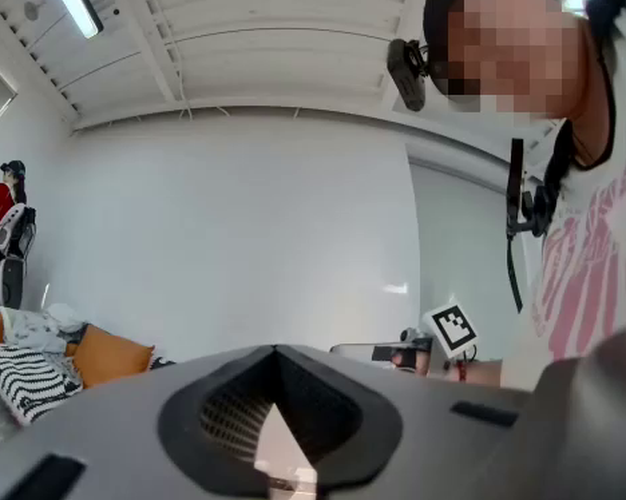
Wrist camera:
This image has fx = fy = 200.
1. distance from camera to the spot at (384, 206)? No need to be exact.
140 centimetres.
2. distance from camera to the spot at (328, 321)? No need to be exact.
111 centimetres.
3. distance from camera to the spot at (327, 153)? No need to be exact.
150 centimetres.
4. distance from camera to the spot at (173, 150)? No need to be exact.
136 centimetres.
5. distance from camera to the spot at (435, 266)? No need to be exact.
150 centimetres.
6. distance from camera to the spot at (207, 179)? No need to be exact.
130 centimetres.
